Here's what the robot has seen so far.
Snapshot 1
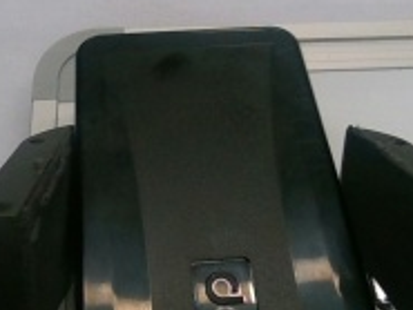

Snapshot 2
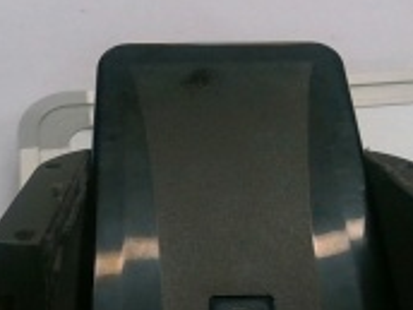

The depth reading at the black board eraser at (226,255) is 8cm.
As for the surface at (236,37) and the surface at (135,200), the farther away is the surface at (236,37).
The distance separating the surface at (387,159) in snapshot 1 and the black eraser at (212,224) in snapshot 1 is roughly 3cm.
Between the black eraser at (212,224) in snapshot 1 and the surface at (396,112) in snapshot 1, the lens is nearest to the black eraser at (212,224) in snapshot 1.
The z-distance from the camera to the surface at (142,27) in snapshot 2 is 24cm.
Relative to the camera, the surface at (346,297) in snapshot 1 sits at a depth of 8cm.
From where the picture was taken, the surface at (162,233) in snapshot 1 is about 8cm away.
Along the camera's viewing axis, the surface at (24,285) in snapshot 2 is 6cm out.
